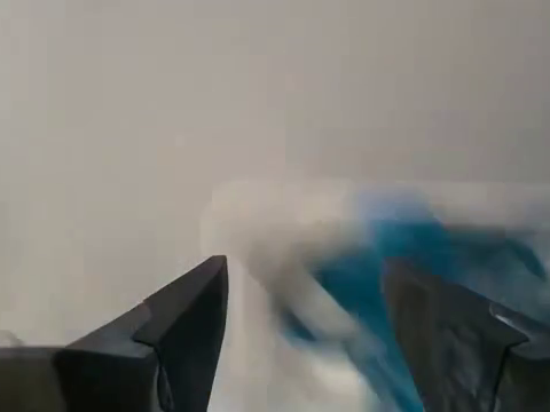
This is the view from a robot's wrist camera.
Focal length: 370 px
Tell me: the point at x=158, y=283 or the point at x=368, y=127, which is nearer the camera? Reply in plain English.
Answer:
That would be the point at x=368, y=127.
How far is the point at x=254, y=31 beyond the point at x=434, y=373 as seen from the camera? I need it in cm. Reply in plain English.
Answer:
Roughly 14.1 cm farther from the camera.
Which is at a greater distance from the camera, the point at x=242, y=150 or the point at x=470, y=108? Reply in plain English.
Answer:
The point at x=242, y=150 lies farther out.
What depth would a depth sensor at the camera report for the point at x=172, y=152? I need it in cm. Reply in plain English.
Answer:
Close to 24.3 cm.
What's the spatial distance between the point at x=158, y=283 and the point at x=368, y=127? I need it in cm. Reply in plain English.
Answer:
Estimated: 17.5 cm.
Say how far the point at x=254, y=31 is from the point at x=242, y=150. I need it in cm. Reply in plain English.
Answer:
Straight line: 7.0 cm.
